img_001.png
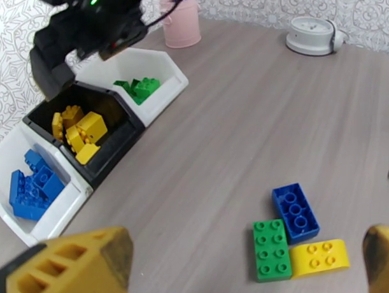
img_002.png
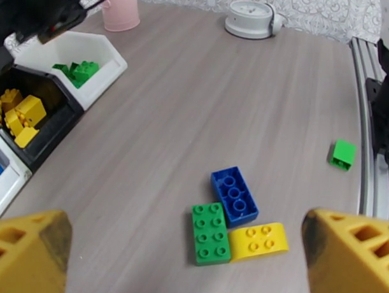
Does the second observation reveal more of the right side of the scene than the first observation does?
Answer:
yes
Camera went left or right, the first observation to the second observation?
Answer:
right
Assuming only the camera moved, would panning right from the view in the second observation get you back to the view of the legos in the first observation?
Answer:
no
